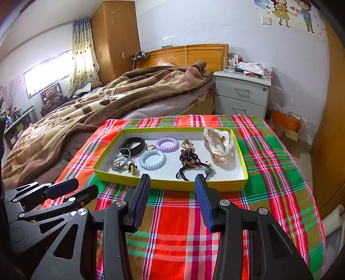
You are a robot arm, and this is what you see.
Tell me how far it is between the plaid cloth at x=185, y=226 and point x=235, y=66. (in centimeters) 104.8
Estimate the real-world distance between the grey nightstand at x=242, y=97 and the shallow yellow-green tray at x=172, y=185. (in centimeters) 81.3
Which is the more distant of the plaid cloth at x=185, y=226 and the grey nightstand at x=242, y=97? grey nightstand
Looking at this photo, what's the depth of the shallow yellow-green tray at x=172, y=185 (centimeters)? 19.9
